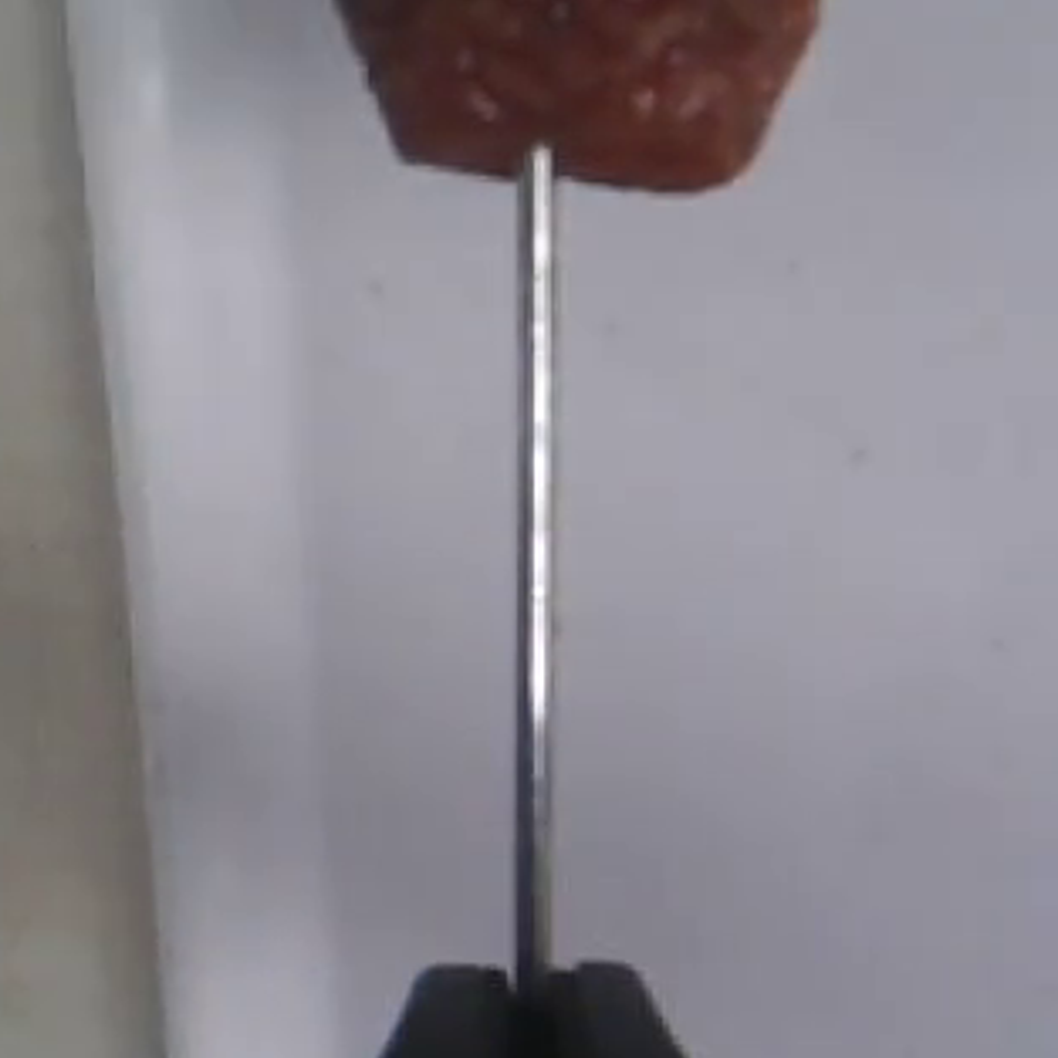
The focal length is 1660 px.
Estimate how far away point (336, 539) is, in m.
0.166
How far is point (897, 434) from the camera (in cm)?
13.3
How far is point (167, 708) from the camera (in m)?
0.188
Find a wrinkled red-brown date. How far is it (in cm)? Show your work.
Location: (620, 25)
Edges: (353, 37), (809, 37)
Span in pixels = 809 - 353 = 456 px
Real span ~ 2.8 cm
Depth = focal length * real span / span in pixels = 1660 * 2.8 / 456 = 10.2 cm
